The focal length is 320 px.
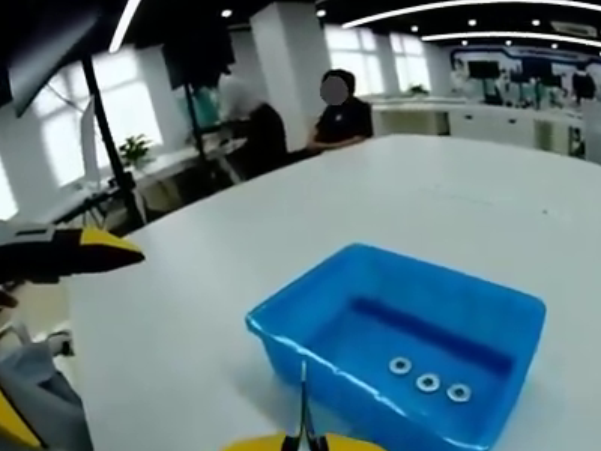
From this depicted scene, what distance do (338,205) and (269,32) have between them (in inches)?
165.07

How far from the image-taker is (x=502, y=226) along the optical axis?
36.7cm

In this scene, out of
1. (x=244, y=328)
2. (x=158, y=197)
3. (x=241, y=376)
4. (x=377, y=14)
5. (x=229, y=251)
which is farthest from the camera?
(x=377, y=14)

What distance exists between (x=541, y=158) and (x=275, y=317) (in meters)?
0.866

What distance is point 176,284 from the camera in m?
0.382

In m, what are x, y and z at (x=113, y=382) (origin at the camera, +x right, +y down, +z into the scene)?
(-0.176, 0.137, 0.231)

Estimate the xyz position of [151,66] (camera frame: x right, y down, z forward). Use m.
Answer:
(-1.986, -2.255, 3.627)

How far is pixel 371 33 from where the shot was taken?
5063 mm

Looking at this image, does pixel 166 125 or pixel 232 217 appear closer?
pixel 232 217

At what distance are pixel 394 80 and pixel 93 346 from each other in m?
6.254

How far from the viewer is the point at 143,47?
3492mm

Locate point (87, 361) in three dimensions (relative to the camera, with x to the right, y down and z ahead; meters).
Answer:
(-0.232, 0.135, 0.264)

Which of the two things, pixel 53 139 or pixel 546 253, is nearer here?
pixel 546 253

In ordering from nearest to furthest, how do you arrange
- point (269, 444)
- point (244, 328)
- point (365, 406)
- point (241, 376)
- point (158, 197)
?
point (269, 444) → point (365, 406) → point (241, 376) → point (244, 328) → point (158, 197)

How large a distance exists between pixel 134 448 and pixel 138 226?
86.9cm

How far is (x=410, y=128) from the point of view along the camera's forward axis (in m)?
3.440

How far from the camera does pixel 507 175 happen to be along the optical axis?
566 millimetres

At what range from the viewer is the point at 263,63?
4107mm

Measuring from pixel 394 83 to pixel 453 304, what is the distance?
6181 mm

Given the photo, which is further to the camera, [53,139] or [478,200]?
[53,139]

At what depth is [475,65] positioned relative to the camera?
4.290 metres

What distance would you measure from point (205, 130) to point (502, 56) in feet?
16.642

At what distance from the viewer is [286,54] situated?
374.9cm
